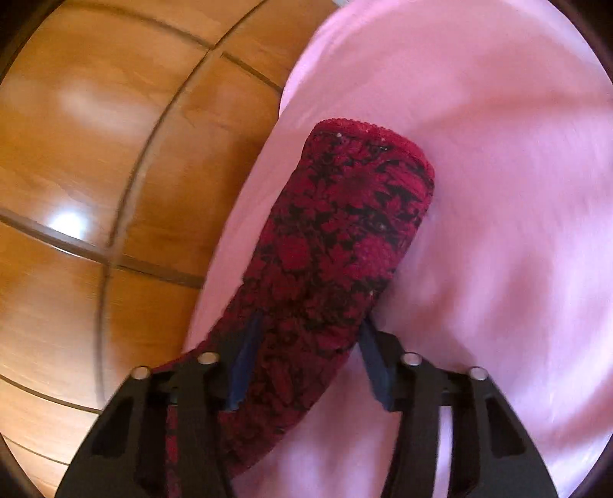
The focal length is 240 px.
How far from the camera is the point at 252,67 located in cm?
33.5

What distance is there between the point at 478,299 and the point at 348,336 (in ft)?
0.221

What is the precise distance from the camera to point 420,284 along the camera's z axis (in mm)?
114

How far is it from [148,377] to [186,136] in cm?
37.1

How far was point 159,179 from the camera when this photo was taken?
0.305 m

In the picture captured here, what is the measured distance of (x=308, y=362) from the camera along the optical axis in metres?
0.116

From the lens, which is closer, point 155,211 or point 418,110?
point 418,110

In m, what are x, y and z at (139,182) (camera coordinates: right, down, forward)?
(-0.258, -0.116, 0.285)

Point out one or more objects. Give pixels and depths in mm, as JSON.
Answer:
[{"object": "pink cover", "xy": [498, 192], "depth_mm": 92}]

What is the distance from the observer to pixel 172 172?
1.036ft

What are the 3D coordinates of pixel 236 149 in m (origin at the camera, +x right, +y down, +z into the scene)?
(-0.122, -0.187, 0.369)

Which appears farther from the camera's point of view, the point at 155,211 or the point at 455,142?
the point at 155,211

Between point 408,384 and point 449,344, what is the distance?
4.1cm

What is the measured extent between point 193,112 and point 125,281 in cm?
29.8

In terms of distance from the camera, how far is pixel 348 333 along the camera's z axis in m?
0.112

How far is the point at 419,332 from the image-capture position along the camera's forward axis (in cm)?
10.6

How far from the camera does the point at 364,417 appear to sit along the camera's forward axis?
0.108 m

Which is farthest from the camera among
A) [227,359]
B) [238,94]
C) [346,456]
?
[238,94]
